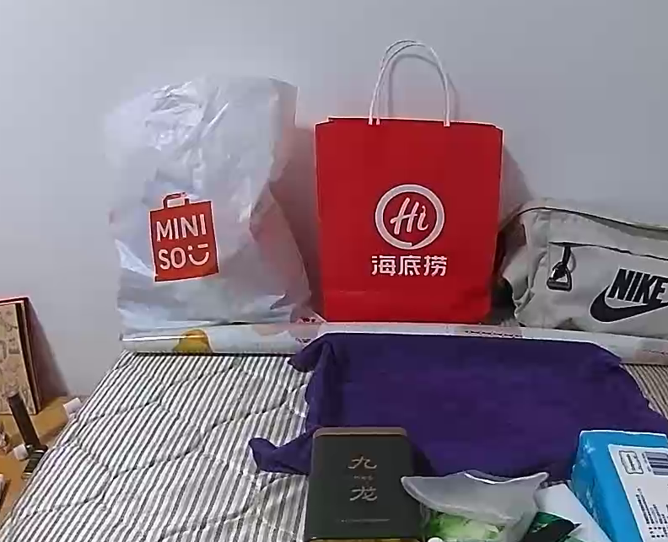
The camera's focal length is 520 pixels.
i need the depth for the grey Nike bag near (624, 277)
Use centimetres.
61.1 centimetres
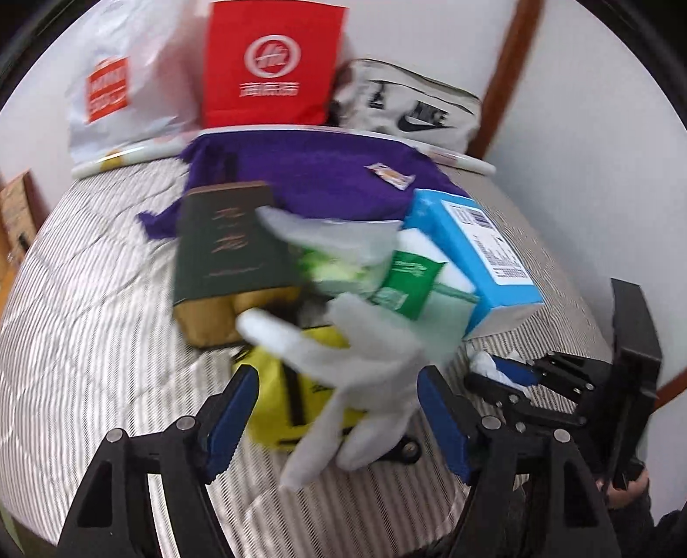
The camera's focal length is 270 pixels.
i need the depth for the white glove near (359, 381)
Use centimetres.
13.7 centimetres
